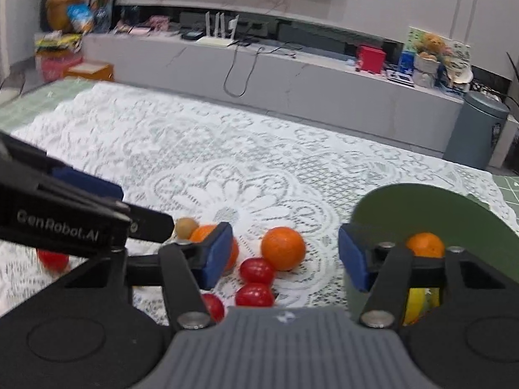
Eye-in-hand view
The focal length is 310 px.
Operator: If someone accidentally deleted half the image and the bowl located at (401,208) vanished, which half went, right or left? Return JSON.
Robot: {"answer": "right"}
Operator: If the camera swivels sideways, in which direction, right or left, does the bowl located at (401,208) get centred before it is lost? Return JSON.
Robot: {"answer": "right"}
